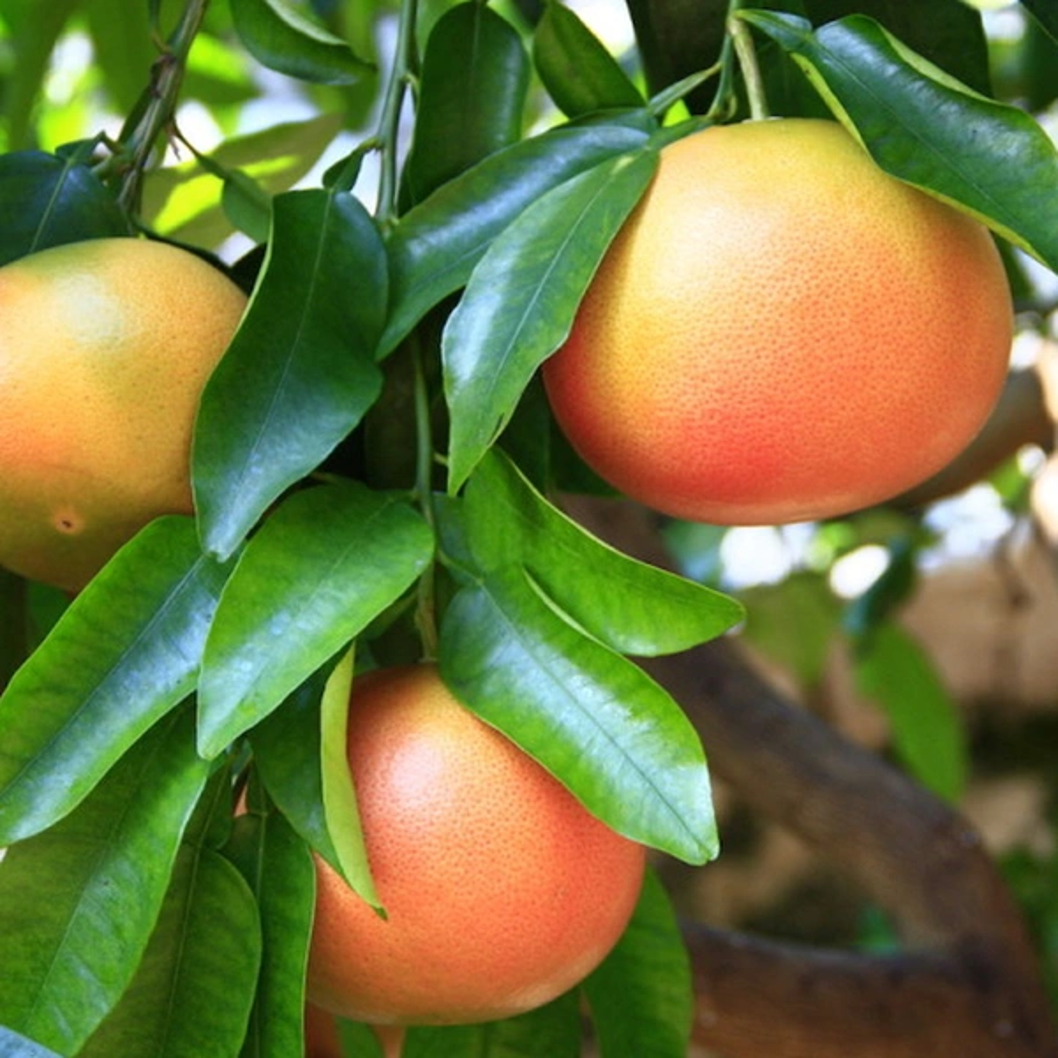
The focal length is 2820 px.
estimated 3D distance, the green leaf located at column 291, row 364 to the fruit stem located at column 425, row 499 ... 51 millimeters
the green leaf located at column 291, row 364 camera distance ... 737 millimeters
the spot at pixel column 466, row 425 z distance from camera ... 691 millimeters
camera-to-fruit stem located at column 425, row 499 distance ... 751 millimeters
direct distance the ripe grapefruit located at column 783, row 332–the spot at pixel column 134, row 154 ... 232 millimeters
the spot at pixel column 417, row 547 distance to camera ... 726 millimeters
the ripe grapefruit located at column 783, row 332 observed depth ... 702 millimeters
